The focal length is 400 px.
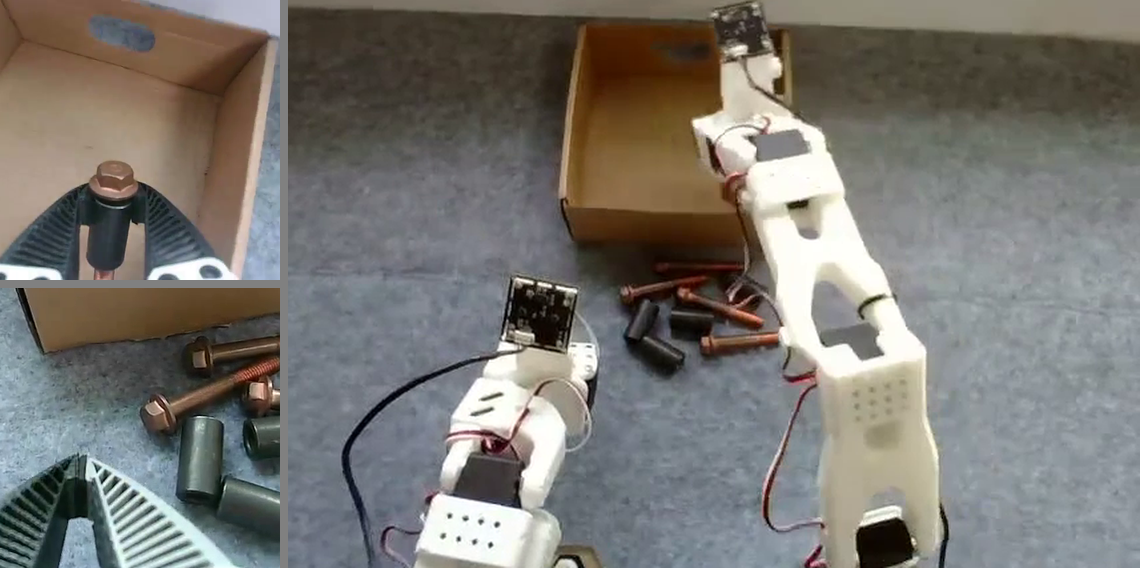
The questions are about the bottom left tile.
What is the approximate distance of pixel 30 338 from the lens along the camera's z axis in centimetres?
20.0

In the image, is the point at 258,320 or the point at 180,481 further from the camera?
the point at 258,320

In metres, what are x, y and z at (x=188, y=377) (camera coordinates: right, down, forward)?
(0.023, -0.024, 0.193)

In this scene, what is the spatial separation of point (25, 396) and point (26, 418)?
0.01 m

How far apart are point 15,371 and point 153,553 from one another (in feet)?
0.43

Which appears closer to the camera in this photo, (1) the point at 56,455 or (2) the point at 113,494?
(2) the point at 113,494

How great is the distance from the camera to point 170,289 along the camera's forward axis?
0.17m

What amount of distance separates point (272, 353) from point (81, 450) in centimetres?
10.1

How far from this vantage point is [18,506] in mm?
100

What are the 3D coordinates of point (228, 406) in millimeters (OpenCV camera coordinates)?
(40, -10, 186)

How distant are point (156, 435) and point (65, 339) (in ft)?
0.20

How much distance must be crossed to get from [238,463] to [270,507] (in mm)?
26

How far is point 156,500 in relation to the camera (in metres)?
0.10

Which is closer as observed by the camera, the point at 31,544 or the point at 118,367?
the point at 31,544

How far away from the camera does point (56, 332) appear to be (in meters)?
0.17

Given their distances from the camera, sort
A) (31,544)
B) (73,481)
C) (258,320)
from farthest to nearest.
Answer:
(258,320)
(73,481)
(31,544)

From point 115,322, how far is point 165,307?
2.3 cm

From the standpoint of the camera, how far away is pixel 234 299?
0.19 meters

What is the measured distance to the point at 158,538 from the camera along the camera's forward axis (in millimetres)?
92

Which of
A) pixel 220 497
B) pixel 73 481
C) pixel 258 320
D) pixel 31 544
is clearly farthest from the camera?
pixel 258 320

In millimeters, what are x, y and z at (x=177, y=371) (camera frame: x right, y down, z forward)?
(18, -27, 194)

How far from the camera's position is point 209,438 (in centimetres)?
16.5

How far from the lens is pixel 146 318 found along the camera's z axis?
0.18 meters
